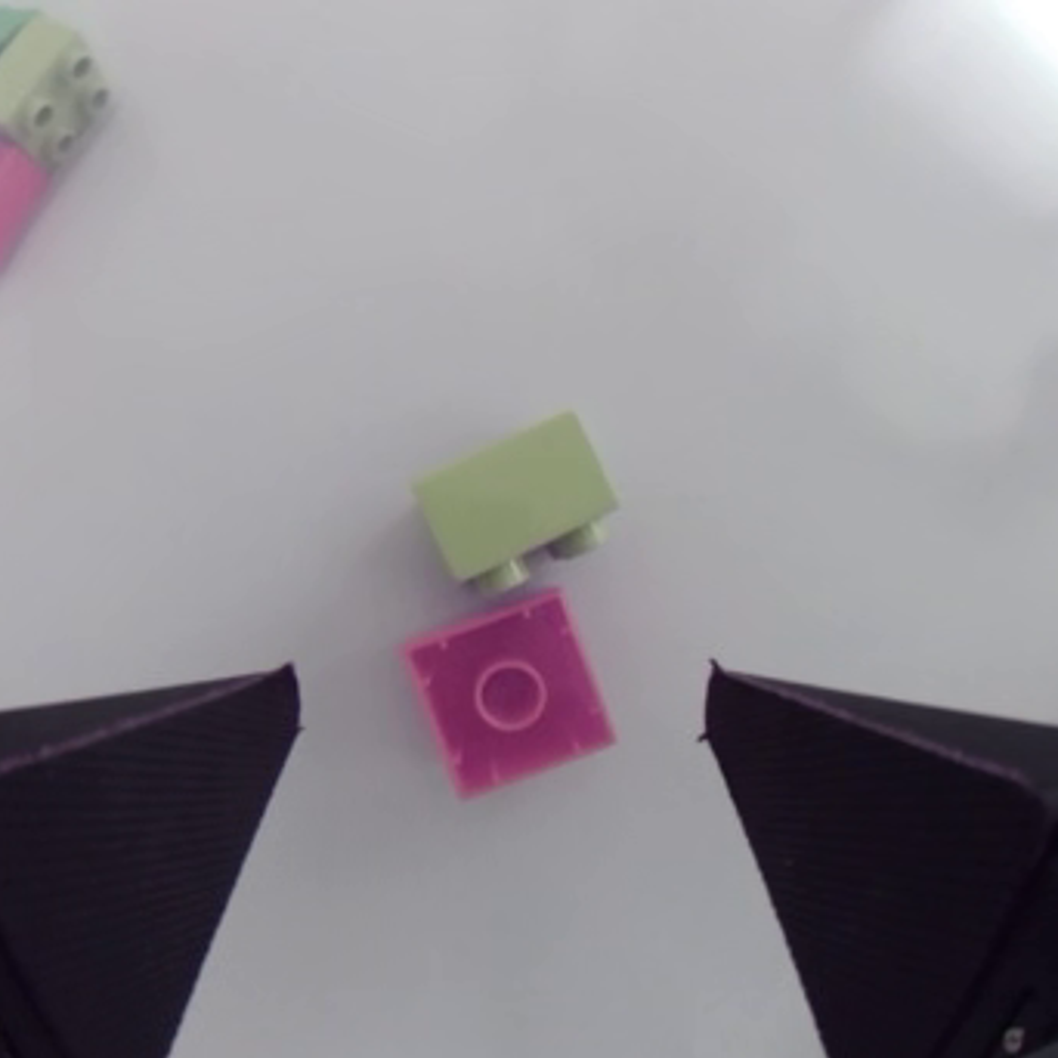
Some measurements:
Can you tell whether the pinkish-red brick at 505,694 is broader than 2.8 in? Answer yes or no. no
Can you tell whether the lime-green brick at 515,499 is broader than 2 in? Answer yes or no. no
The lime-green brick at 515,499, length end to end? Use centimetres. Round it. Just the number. 3
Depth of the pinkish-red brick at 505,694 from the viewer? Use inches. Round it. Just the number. 5
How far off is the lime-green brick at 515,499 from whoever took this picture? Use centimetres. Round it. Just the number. 12
